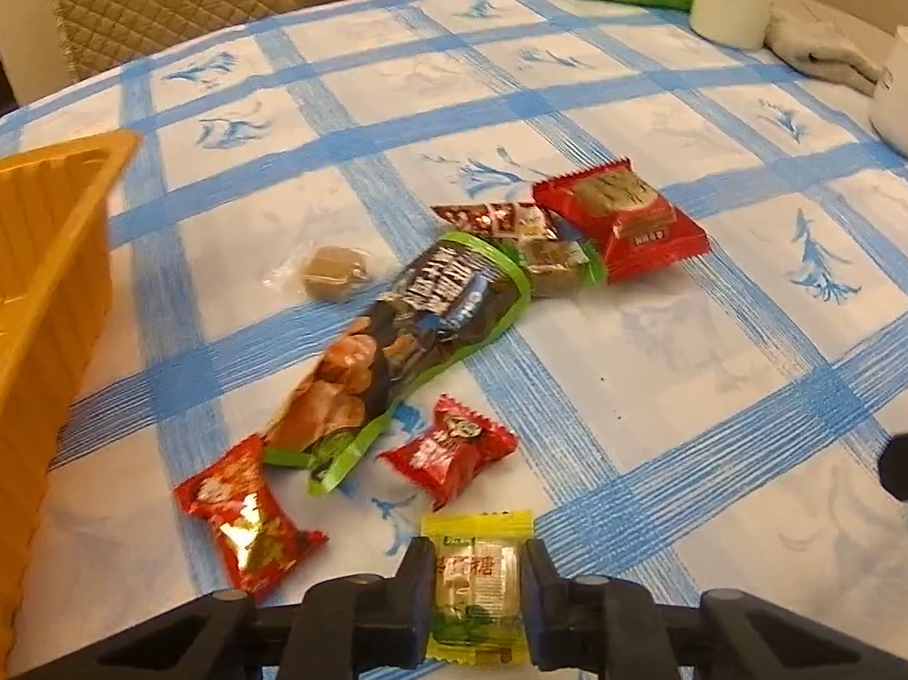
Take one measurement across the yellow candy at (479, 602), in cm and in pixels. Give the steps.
True span ≈ 4.1 cm
Opposite edges: (476, 513), (482, 666)
Span in the image = √((482 − 476)² + (666 − 513)²) = 153 px
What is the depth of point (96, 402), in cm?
20.1
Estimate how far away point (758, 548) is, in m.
0.177
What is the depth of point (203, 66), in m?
0.366
